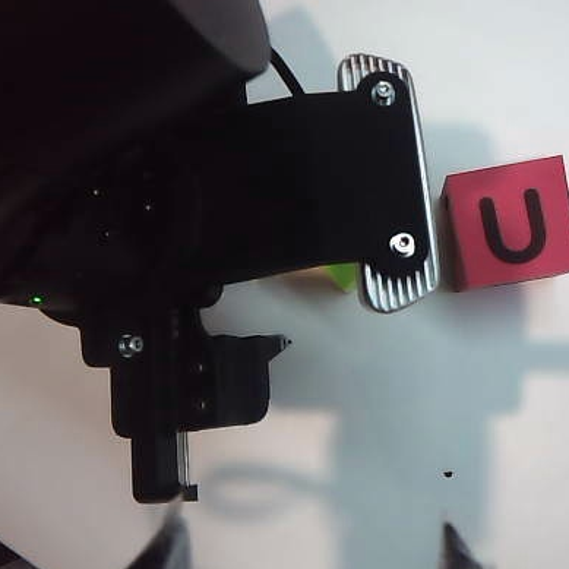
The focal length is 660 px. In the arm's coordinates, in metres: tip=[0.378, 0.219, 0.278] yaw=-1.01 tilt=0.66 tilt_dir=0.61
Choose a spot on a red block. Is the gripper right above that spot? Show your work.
Red block: at (509, 211)
Spot straight below the gripper: (381, 406)
Error right in the image ~ 0.055 m
Error up in the image ~ 0.088 m
Image right, in the arm's axes = (cos(yaw), sin(yaw)) = (cos(-1.01), sin(-1.01)) = (0.532, -0.847)
Image up, in the arm's axes = (-sin(yaw), cos(yaw)) = (0.847, 0.532)
Move = error right * image right + error up * image up = 0.055 * (0.532, -0.847) + 0.088 * (0.847, 0.532) = (0.104, 0.000) m
New position = tip + move = (0.378, 0.219) + (0.104, 0.000) = (0.482, 0.219) m
Distance to move = sqrt(0.104**2 + 0.000**2) = 0.104 m
Lined up (within 0.02 m)? 0.104 >= 0.02, so no
